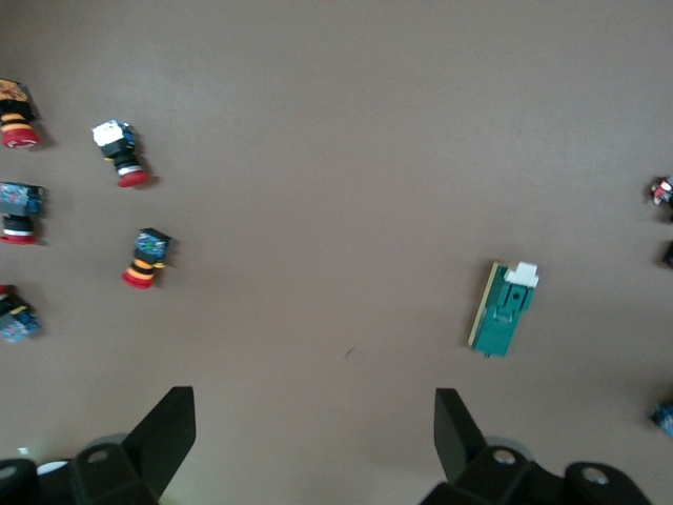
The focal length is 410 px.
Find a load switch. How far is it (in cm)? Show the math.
Pixel: (505, 307)
Opposite edges: (481, 300), (521, 314)
Size in the image = sqrt((521 - 481)^2 + (314 - 300)^2) = 42 px
True size ≈ 5.3 cm
Depth = focal length * true size / size in the image = 410 * 5.3 / 42 = 51.7 cm
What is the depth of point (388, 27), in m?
0.493
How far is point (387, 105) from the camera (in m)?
0.512
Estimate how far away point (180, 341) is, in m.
0.580
